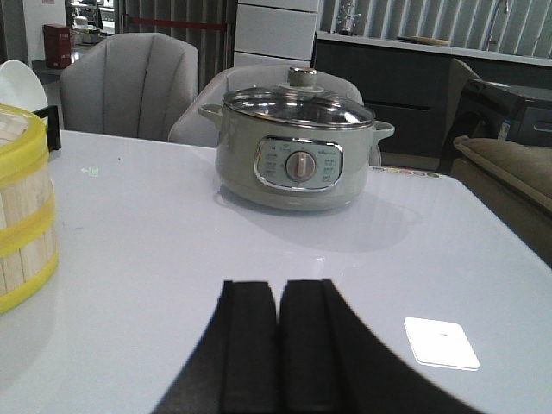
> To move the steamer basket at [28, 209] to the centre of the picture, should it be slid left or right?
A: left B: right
B
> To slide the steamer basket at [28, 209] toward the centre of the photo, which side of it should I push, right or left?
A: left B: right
A
